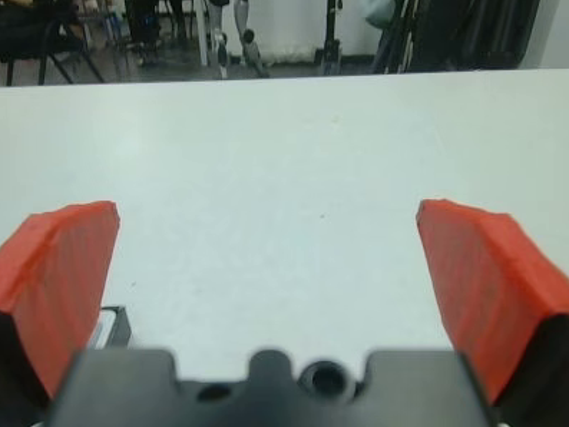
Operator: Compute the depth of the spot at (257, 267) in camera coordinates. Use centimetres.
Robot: 28.3 centimetres
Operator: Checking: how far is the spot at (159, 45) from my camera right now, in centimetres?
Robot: 360.6 centimetres
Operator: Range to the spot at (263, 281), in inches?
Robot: 10.7 inches
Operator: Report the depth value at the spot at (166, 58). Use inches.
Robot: 138.9 inches
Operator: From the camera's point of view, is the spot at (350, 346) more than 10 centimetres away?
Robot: Yes
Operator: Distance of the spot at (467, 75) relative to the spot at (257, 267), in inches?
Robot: 21.2 inches
